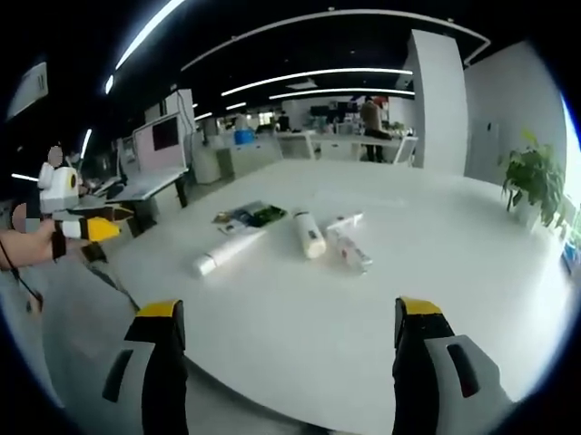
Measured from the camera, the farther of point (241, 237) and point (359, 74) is point (359, 74).
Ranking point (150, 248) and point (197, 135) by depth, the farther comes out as point (197, 135).
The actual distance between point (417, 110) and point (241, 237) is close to 316.8cm.
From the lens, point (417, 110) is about 209.4cm away.
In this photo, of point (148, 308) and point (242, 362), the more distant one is point (242, 362).
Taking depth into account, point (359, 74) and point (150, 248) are 649.7cm apart.
